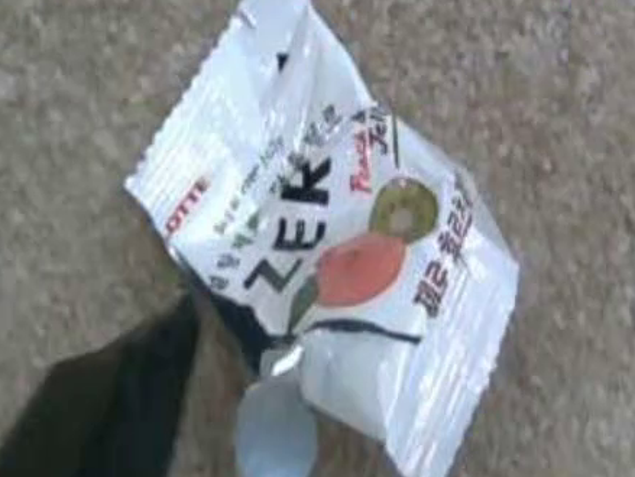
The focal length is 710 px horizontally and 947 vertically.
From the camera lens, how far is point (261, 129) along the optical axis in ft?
0.48

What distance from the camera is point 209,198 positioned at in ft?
0.47

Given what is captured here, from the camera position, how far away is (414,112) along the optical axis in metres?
0.15

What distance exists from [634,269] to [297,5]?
0.08 metres

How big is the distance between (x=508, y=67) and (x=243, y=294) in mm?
66

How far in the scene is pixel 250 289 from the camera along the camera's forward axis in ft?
0.44

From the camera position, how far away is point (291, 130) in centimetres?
14.4

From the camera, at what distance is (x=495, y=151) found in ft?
0.48

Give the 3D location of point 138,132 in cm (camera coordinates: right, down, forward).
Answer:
(-3.6, -1.6, 14.7)

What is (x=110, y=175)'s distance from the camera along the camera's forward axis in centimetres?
14.6

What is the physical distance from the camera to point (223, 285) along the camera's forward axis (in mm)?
137

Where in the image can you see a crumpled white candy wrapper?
(334, 240)

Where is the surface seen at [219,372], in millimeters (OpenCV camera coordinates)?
(-20, 21, 143)
